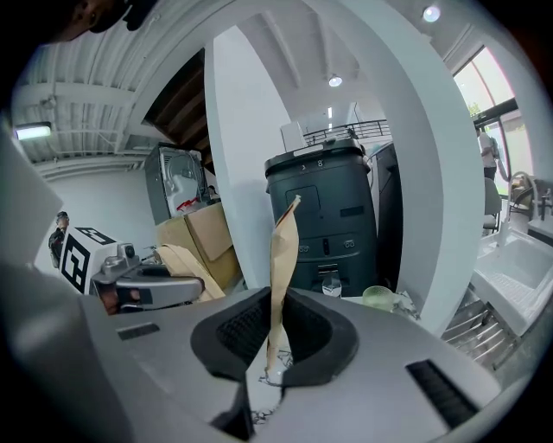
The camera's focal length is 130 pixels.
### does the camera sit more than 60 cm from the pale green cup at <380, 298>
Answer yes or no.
no

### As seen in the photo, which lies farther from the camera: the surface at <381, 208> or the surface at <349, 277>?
the surface at <381, 208>

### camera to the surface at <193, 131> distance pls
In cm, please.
146.5 cm

